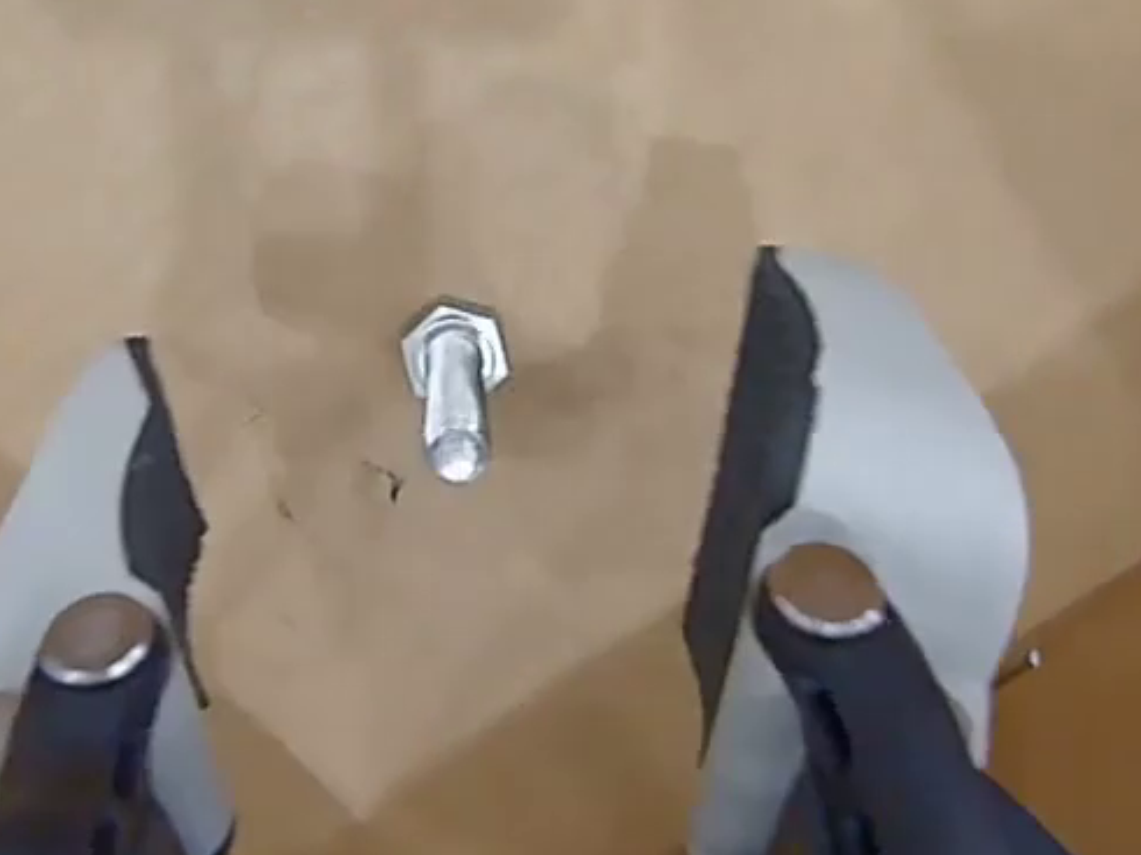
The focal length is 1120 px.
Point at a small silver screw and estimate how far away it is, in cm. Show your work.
Position in the image: (459, 341)
Endpoints: (442, 301), (482, 471)
Size in the image = √((482 − 442)² + (471 − 301)²) = 175 px
Real size ≈ 2.4 cm
Distance from the camera = focal length × real size ÷ size in the image = 1120 × 2.4 ÷ 175 = 15.4 cm
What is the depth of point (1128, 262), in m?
0.157
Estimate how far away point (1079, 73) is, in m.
0.148
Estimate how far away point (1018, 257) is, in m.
0.156
